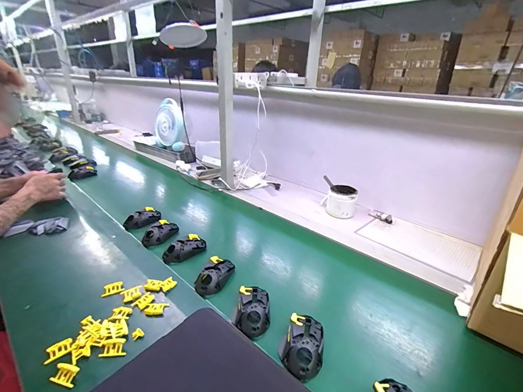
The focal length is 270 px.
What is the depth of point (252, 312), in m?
0.526
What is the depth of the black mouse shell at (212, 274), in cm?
63.7
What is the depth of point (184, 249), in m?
0.710
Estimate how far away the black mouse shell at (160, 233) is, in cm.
80.1
